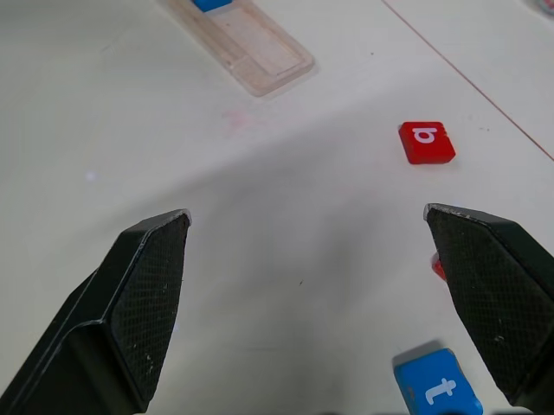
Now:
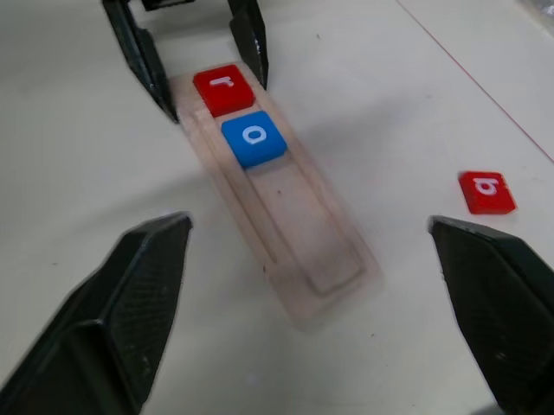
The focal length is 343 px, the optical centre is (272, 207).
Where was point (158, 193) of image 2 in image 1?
[103, 159]
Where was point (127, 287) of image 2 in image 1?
on the gripper
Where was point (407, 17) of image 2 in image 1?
out of view
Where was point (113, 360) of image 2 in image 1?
on the gripper
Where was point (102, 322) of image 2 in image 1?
on the gripper
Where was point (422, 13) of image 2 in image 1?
out of view
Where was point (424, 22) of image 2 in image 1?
out of view
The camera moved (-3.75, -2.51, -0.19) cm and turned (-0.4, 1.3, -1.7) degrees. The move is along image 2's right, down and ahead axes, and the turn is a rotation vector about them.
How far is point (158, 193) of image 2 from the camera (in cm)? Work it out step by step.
Same point in image 1: (103, 159)
Lens distortion: small
With the camera's turn undone = (103, 159) rotated by (0.4, -1.3, 1.7) degrees = (95, 151)
Parallax in x = 95 - 158 = -63 px
Pixels from centre = 95 - 272 = -177 px
Depth = (focal length * move right - pixels from centre * move ahead) / parallax = (343 * (-3.75) - (-177) * (-0.19)) / (-63) = (-1286.25 - 33.63) / (-63) = -1319.88 / (-63) = 21.0 cm
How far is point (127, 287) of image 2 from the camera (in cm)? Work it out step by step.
Same point in image 1: it moves with the camera, so can't triangulate
Estimated depth ≈ 6.3 cm
